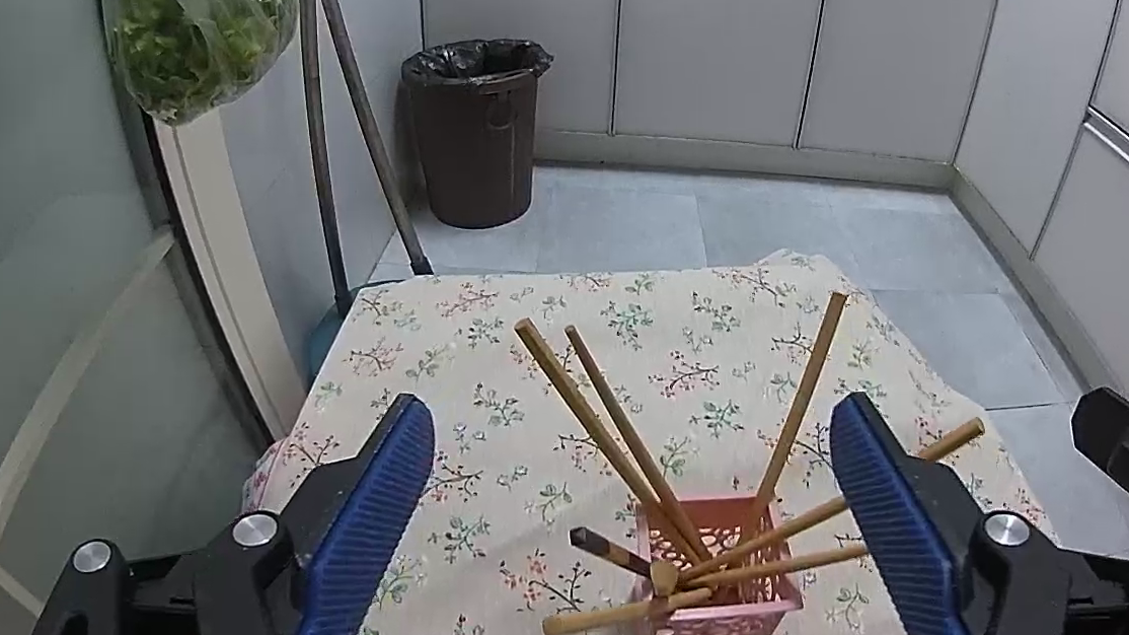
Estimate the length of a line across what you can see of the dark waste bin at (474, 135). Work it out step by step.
Physical span ≈ 36.9 cm
Edge pixels: (452, 227), (480, 39)
Span in pixels = √((480 − 452)² + (227 − 39)²) = 190 px
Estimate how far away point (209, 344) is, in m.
0.391
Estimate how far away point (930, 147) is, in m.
1.334
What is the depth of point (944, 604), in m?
0.068
